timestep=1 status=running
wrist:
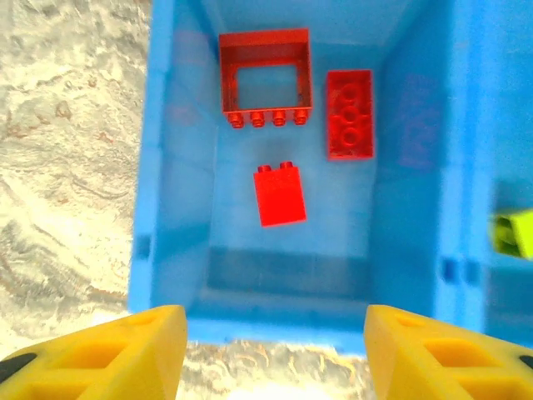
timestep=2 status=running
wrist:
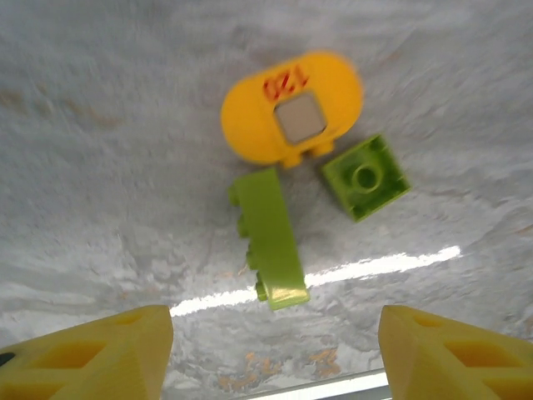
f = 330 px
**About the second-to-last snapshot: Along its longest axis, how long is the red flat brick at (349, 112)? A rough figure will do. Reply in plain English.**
I make the red flat brick at (349, 112) about 6 cm.

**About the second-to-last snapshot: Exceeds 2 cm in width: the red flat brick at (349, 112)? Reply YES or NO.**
YES

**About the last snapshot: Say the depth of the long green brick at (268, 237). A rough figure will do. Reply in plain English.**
Approximately 15 cm.

